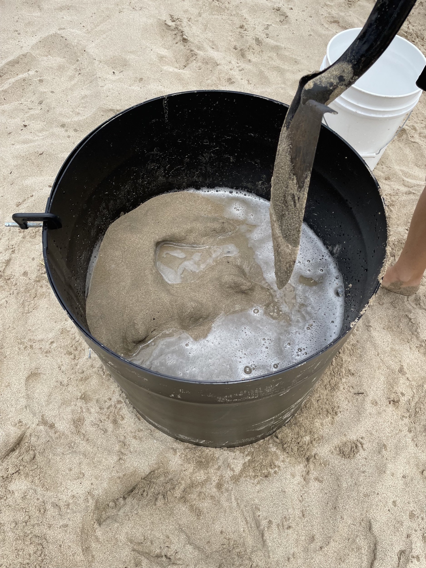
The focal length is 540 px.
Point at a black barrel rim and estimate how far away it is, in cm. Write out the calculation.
Pixel: (113, 353)
Edge pixels: (82, 140), (292, 367)
Span in pixels = √((292 - 82)² + (367 - 140)²) = 309 px
Actual span ≈ 43.3 cm
Distance = focal length × actual span / span in pixels = 540 × 43.3 / 309 = 75.7 cm
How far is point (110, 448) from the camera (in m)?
1.02
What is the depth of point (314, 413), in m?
1.07
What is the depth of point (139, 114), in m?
1.04
